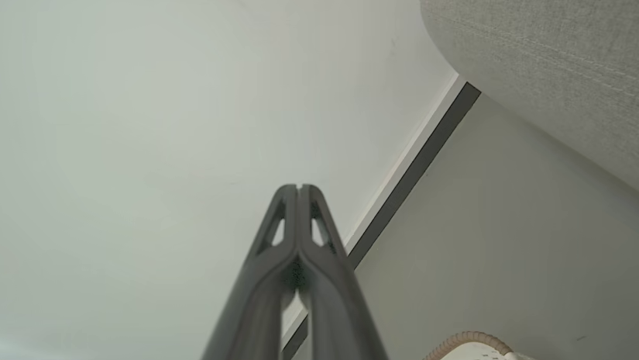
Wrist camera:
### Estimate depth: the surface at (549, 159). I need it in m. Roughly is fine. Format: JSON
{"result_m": 0.58}

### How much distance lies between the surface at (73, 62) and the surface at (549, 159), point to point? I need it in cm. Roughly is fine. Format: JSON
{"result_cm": 77}

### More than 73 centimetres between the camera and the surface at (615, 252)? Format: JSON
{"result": false}

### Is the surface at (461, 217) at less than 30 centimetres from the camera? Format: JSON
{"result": false}

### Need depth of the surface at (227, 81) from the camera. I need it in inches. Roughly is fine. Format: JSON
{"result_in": 26}

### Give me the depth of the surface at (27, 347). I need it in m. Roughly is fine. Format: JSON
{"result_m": 0.91}

